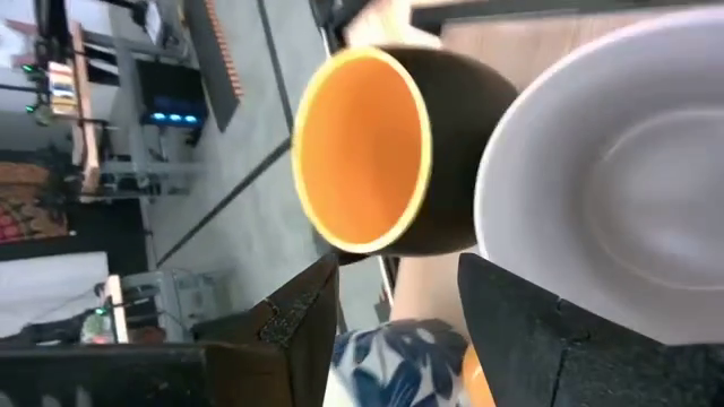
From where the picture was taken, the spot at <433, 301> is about 24.8 cm away.
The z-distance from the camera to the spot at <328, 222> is 16.6 cm.
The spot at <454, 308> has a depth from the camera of 23.7 cm.
